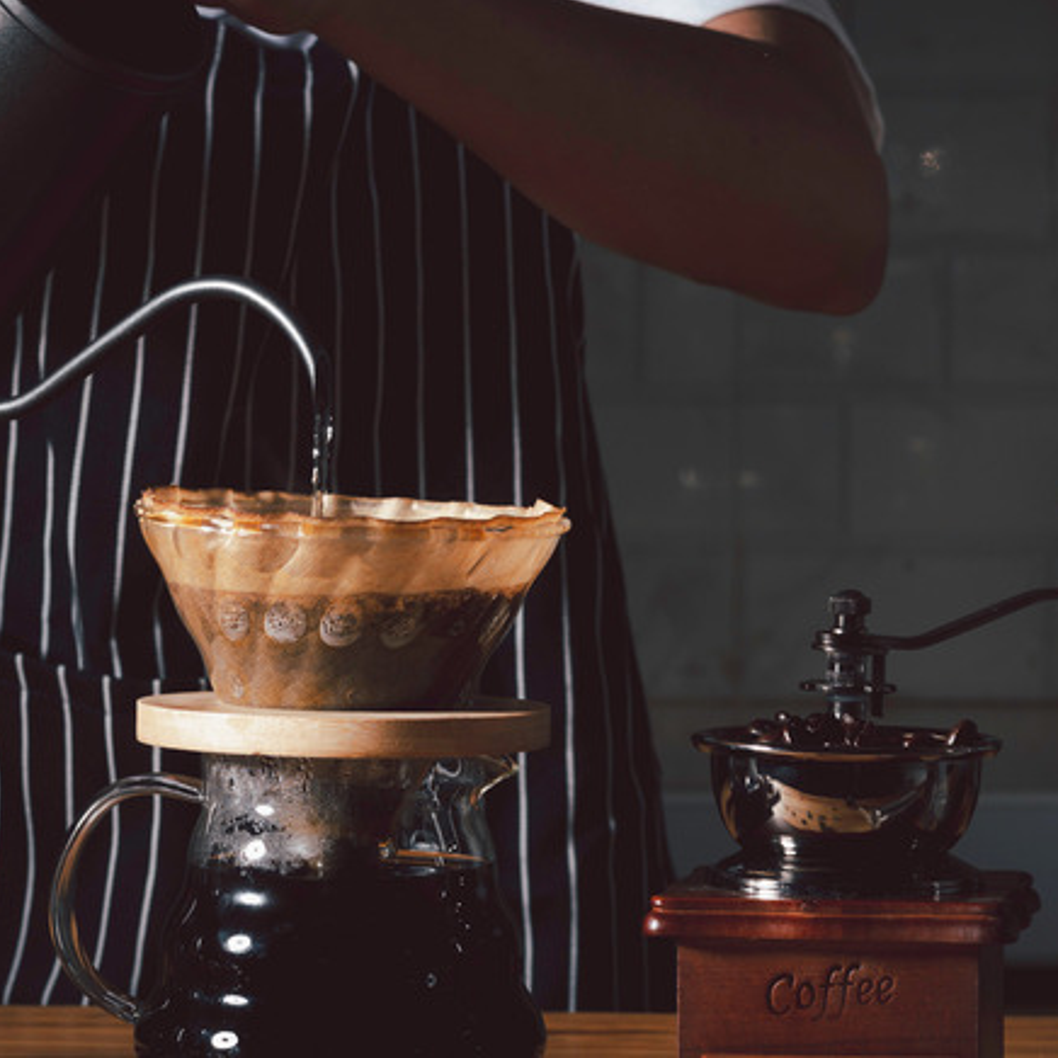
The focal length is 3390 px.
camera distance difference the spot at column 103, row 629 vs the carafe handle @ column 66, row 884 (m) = 0.37
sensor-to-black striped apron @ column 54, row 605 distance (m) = 1.33
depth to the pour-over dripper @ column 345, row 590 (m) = 0.91
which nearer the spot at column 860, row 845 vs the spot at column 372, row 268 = spot at column 860, row 845
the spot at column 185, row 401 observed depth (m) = 1.31
